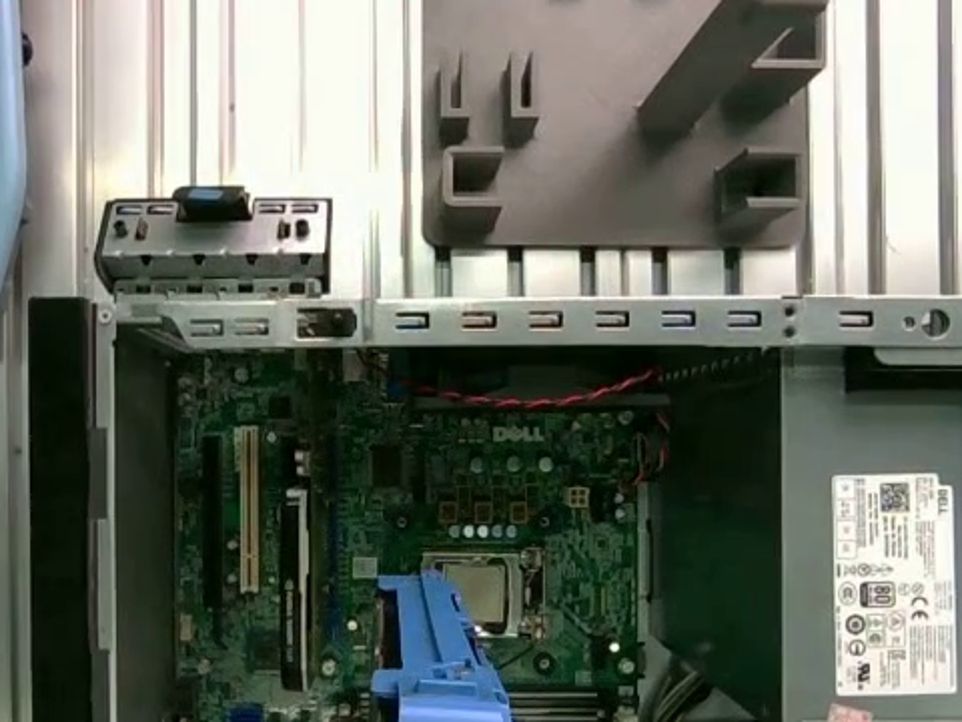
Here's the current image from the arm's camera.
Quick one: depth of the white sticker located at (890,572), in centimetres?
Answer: 27.5 cm
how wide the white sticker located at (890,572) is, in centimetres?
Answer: 4.2 cm
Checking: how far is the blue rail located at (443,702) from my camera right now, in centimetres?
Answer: 12.8 cm
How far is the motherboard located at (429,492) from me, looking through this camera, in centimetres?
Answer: 41.6 cm
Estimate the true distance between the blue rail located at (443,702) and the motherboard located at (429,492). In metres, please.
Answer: 0.288 m
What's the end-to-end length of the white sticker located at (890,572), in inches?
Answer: 3.0 in
